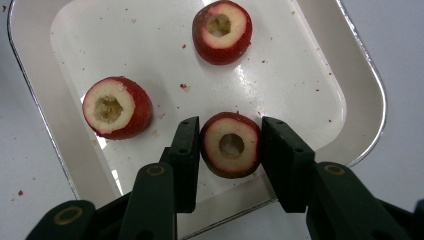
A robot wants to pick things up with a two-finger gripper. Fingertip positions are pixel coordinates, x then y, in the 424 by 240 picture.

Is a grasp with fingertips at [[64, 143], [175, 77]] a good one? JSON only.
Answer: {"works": false, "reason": "blocked"}

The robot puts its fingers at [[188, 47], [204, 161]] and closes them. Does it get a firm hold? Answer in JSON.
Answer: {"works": false, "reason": "misses"}

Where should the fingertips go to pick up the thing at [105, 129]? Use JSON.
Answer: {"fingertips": [[123, 157], [133, 61]]}

